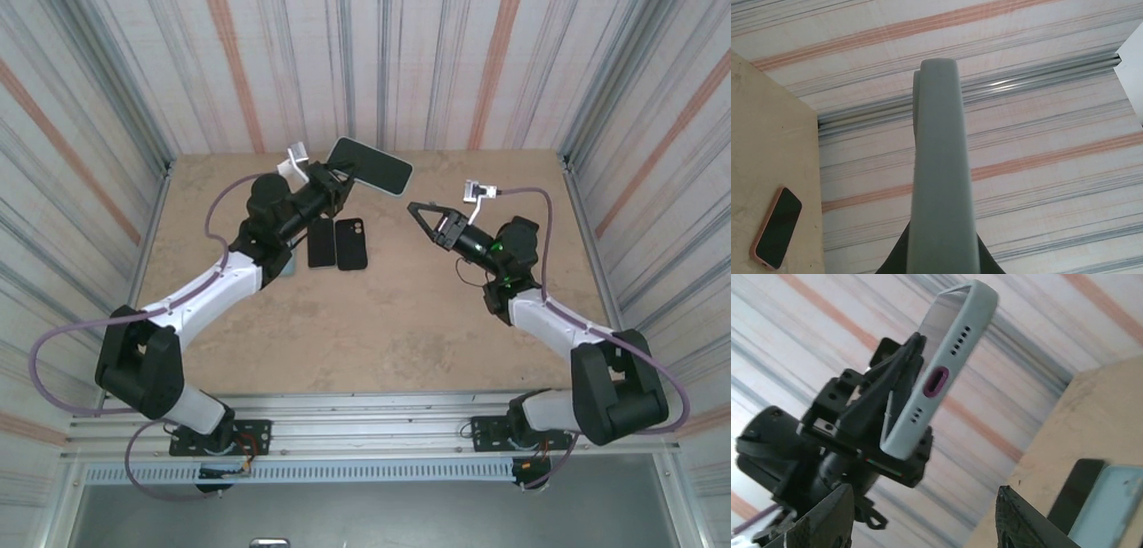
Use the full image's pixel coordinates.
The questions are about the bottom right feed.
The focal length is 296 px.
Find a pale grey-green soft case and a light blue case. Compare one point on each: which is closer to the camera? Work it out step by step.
Pale grey-green soft case: at (949, 335), depth ≈ 9.9 cm
Light blue case: at (1109, 509), depth ≈ 42.2 cm
Comparison: 9.9 < 42.2
Answer: pale grey-green soft case
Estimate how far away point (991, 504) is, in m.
0.736
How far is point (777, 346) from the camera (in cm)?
76.3
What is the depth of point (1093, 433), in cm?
57.7
